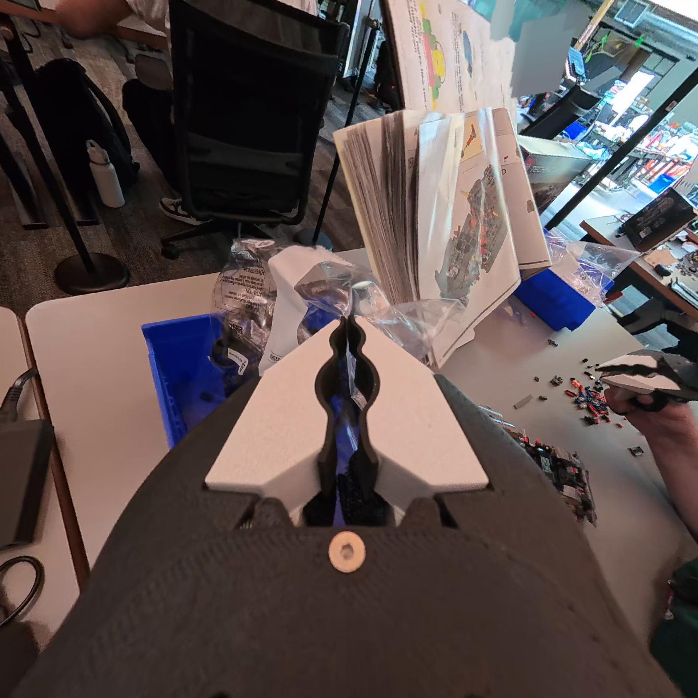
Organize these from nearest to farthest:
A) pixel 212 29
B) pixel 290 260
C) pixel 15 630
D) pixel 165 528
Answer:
pixel 165 528 → pixel 290 260 → pixel 15 630 → pixel 212 29

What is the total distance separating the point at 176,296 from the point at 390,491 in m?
0.461

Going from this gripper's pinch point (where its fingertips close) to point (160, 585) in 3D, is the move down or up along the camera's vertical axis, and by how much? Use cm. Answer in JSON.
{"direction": "down", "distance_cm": 5.2}

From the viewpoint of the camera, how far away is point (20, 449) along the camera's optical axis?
25.5 centimetres

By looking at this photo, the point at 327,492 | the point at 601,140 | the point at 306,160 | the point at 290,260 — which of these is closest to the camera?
the point at 327,492

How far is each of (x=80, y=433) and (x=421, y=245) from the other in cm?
38.1

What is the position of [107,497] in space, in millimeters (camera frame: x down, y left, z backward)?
(142, 231, -280)

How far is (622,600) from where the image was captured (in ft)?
1.287

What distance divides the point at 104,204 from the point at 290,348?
6.276 feet

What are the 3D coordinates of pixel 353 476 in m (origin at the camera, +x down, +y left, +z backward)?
(0.073, -0.003, -0.167)

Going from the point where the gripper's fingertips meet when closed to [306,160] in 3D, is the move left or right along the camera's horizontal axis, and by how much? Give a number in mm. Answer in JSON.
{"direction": "left", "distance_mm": 171}

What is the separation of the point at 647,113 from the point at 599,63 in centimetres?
113.8

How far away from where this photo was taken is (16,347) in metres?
0.320

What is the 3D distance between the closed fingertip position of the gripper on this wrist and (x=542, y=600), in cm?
12.4

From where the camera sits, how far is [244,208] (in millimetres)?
1215

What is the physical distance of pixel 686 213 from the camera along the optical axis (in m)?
1.495

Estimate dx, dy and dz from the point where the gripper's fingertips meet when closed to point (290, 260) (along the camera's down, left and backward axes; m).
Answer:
(-0.034, 0.033, -0.011)

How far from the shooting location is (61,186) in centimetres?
144.2

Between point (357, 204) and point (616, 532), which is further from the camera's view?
point (616, 532)

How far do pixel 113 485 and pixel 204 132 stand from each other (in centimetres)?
108.5

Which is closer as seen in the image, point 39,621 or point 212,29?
point 39,621

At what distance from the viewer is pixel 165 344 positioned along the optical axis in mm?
306

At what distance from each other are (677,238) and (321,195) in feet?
8.460

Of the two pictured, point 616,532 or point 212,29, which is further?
point 212,29

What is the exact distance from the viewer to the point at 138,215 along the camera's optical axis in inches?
58.94

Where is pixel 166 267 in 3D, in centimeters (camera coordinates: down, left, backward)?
(-38.3, 85.5, -137.3)

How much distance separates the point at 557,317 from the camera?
710mm
